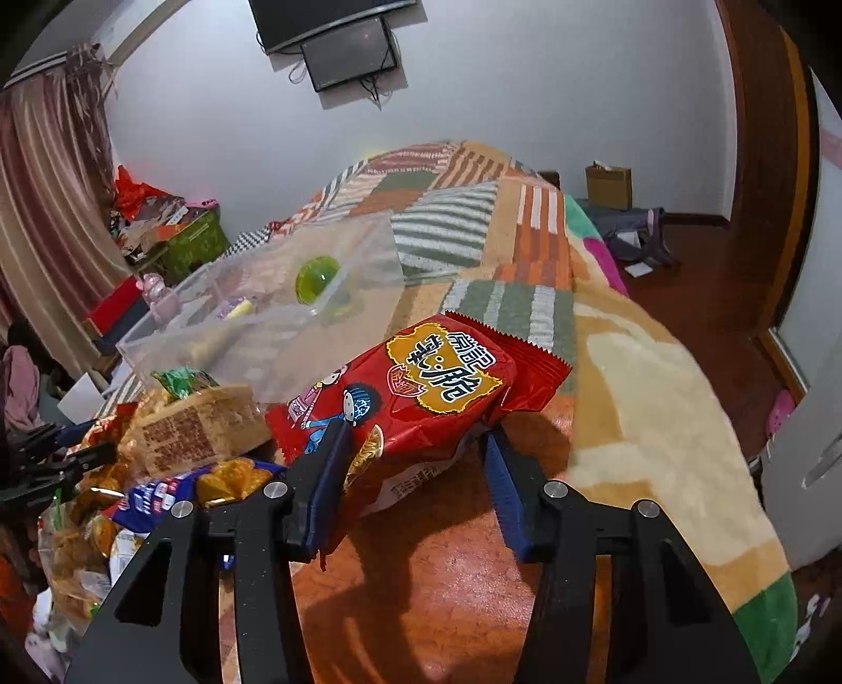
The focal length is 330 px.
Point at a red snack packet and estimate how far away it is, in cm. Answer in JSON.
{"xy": [413, 398], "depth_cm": 10.8}
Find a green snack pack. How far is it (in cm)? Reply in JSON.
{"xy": [182, 381], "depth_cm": 19.3}
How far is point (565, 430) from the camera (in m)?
0.138
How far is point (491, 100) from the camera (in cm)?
113.7
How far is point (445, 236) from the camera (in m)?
0.362
